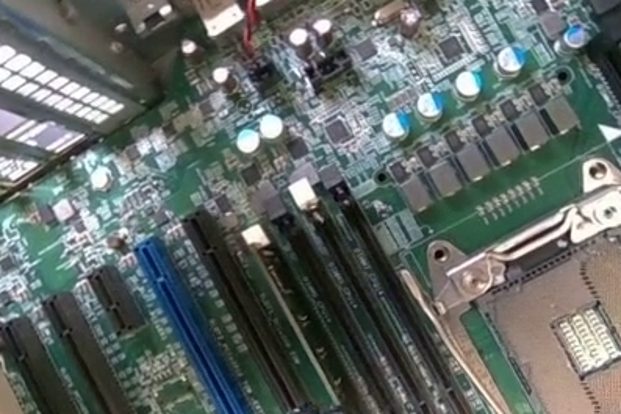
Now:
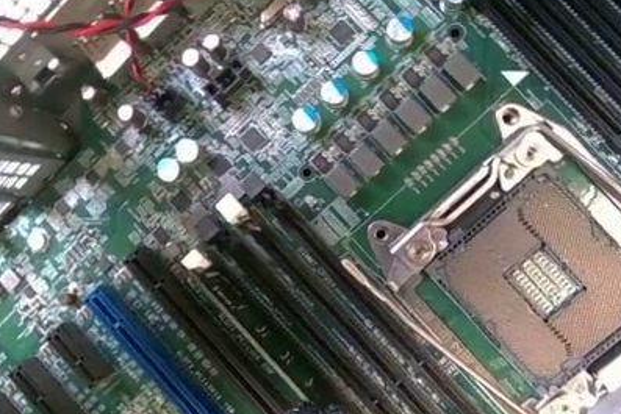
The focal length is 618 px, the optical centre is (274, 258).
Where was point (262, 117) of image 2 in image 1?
[351, 112]
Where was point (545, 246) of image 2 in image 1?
[599, 305]
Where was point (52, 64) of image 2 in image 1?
[164, 10]
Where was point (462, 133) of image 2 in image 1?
[545, 175]
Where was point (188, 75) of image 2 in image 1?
[289, 54]
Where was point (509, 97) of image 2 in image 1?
[600, 152]
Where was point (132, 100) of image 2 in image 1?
[228, 64]
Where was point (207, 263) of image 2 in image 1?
[266, 241]
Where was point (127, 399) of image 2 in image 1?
[149, 354]
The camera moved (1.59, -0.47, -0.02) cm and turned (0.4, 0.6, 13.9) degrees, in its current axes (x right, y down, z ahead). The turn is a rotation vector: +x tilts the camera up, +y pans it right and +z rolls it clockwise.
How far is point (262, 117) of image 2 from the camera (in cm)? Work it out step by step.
Match in image 1: (351, 112)
Lens distortion: small
With the camera's turn undone = (351, 112) rotated by (-0.4, -0.6, -13.9) degrees = (308, 103)
Parallax in x = 308 - 262 = 46 px
Pixels from centre = 308 - 274 = 34 px
Depth = (focal length * move right - pixels from centre * move ahead) / parallax = (618 * 1.59 - 34 * (-0.02)) / 46 = (982.62 - (-0.68)) / 46 = 983.3 / 46 = 21.4 cm
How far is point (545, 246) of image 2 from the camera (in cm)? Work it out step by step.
Match in image 1: (599, 305)
Lens distortion: small
With the camera's turn undone = (599, 305) rotated by (-0.4, -0.6, -13.9) degrees = (593, 231)
Parallax in x = 593 - 545 = 48 px
Pixels from centre = 593 - 274 = 319 px
Depth = (focal length * move right - pixels from centre * move ahead) / parallax = (618 * 1.59 - 319 * (-0.02)) / 48 = (982.62 - (-6.38)) / 48 = 989 / 48 = 20.6 cm
